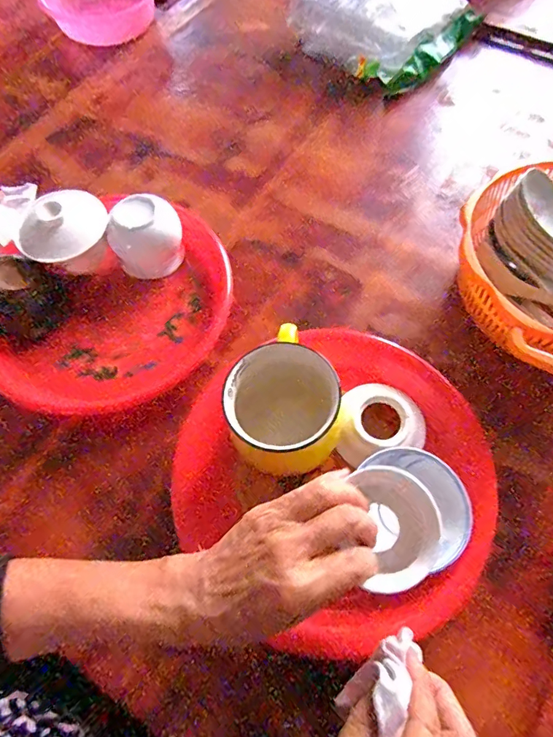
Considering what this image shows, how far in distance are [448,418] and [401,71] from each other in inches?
18.23

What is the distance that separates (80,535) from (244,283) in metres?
0.28

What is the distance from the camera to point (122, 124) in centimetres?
60.9

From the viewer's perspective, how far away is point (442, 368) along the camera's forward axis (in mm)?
438

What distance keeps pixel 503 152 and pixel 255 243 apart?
33.6 centimetres

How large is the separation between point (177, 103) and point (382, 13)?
298mm

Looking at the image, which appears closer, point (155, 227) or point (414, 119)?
point (155, 227)

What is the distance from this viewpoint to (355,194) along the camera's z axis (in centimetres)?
53.0

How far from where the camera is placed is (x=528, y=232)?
417 millimetres

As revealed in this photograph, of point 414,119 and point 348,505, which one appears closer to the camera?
point 348,505

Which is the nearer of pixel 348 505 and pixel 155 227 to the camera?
pixel 348 505

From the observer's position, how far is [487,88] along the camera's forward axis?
1.995 feet

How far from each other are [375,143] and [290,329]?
1.095ft

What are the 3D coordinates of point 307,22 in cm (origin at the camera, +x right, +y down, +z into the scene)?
(4.4, -48.8, 62.3)

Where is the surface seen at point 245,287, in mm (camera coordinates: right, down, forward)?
(-32, -84, 466)

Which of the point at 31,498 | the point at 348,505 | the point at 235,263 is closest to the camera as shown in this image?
the point at 348,505

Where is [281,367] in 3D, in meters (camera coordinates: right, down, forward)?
(0.004, -0.001, 0.372)

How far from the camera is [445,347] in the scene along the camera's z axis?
0.44m

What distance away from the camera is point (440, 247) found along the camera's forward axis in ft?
1.61

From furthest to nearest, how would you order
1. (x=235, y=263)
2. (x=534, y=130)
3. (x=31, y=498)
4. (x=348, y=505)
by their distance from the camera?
1. (x=534, y=130)
2. (x=235, y=263)
3. (x=31, y=498)
4. (x=348, y=505)

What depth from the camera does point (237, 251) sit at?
1.619ft

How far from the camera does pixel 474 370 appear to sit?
43.4 cm

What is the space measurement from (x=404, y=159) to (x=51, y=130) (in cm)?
47.6
